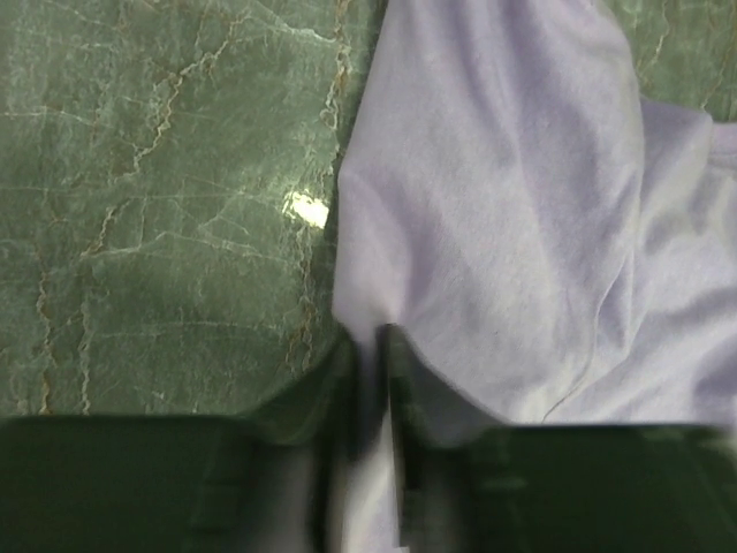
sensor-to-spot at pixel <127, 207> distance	5.0 in
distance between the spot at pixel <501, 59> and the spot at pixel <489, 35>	0.3 in
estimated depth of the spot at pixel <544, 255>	5.7 in
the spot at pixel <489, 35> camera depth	5.1 in
